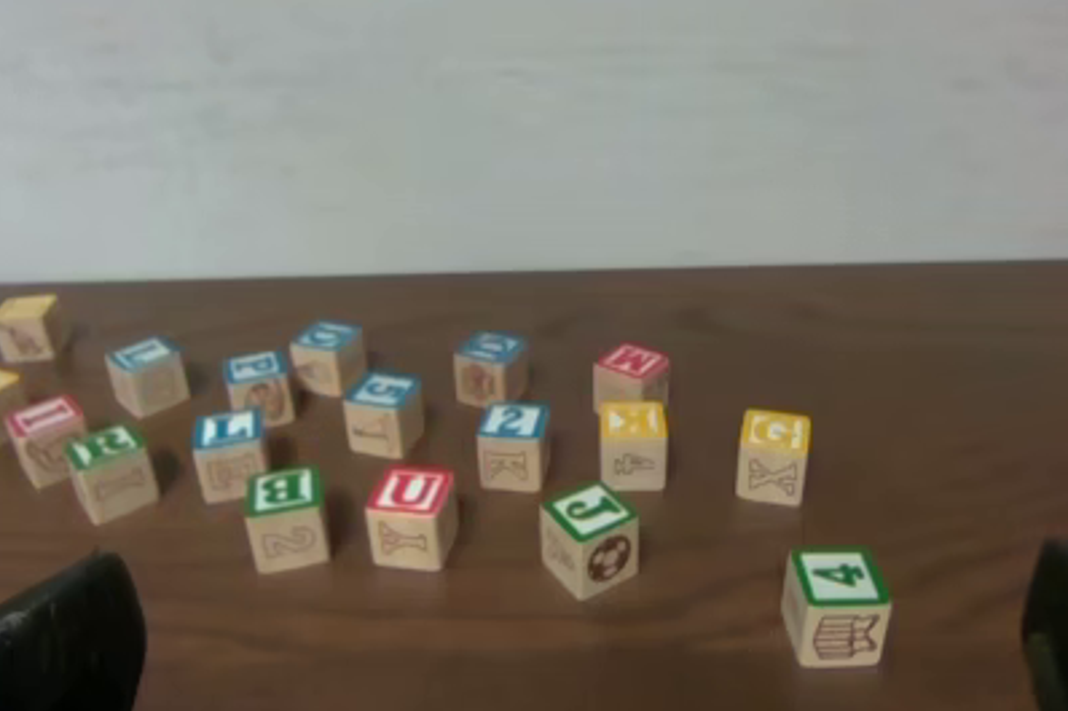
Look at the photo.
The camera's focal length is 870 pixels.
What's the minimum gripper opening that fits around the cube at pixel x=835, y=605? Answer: 1.5 inches
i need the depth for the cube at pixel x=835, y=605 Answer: 12.1 inches
